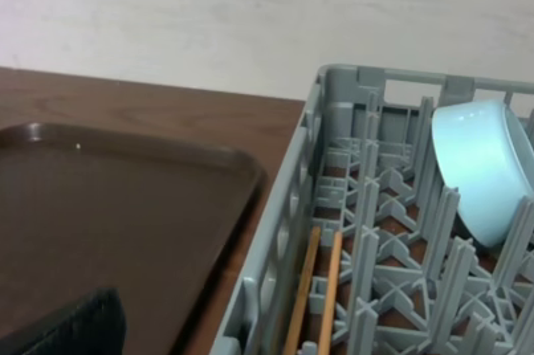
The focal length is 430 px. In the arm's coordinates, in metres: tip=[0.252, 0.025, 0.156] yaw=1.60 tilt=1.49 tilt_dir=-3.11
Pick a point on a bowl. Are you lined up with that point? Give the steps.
Bowl: at (488, 166)
Where the gripper would land if lowered straight down: below the image
Offset right in the image: about 0.116 m
Offset up in the image: about 0.203 m
Image right, in the arm's axes = (cos(yaw), sin(yaw)) = (cos(1.60), sin(1.60)) = (-0.029, 1.000)
Image up, in the arm's axes = (-sin(yaw), cos(yaw)) = (-1.000, -0.029)
Move = offset right * image right + offset up * image up = 0.116 * (-0.029, 1.000) + 0.203 * (-1.000, -0.029) = (-0.206, 0.110) m
New position = tip + move = (0.252, 0.025) + (-0.206, 0.110) = (0.046, 0.135) m
Distance to move = sqrt((-0.206)^2 + 0.110^2) = 0.234 m
Lined up (within 0.02 m)? 0.234 >= 0.02, so no
